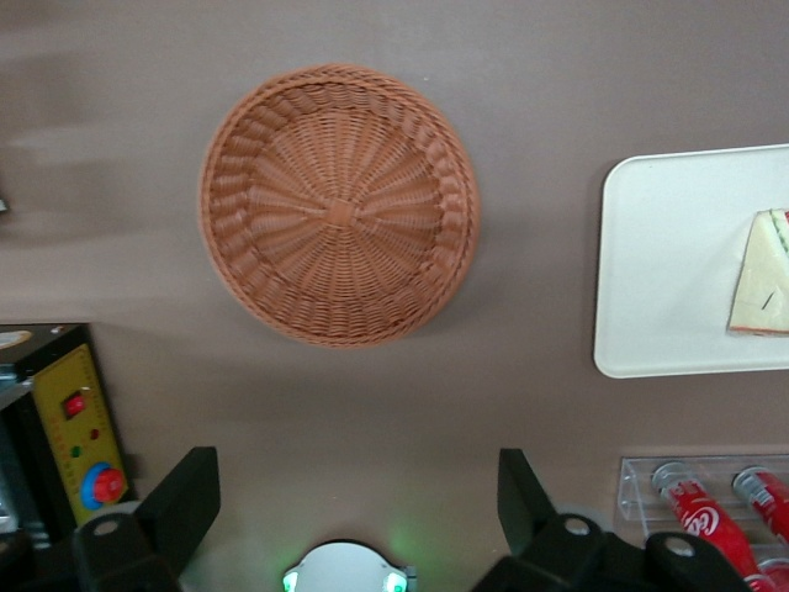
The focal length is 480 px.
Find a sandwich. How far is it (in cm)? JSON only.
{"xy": [764, 278], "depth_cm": 54.2}
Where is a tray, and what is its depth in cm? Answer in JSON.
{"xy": [672, 273], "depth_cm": 55.0}
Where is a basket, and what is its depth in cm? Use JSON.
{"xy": [339, 204], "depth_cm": 52.8}
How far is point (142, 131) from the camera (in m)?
0.529
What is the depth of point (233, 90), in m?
0.510
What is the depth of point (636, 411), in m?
0.616
